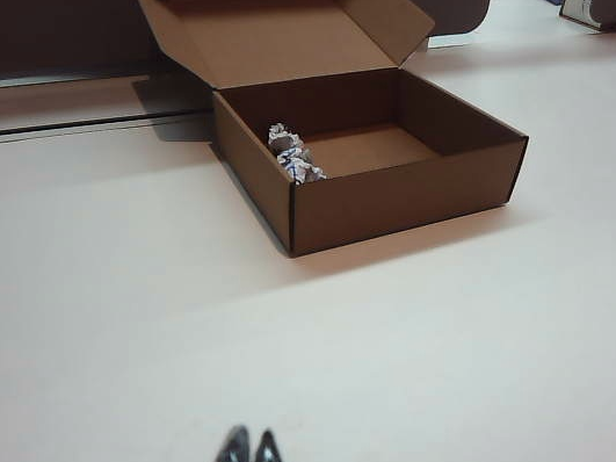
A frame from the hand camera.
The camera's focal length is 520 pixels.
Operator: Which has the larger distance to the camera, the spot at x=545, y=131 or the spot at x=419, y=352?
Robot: The spot at x=545, y=131.
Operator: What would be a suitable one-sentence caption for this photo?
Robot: An open brown cardboard box with crumpled paper inside sits on a white table.
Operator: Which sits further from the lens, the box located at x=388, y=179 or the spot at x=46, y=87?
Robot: The spot at x=46, y=87.
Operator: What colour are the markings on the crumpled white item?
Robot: Blue and dark markings
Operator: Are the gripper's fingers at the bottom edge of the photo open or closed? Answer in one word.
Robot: Closed
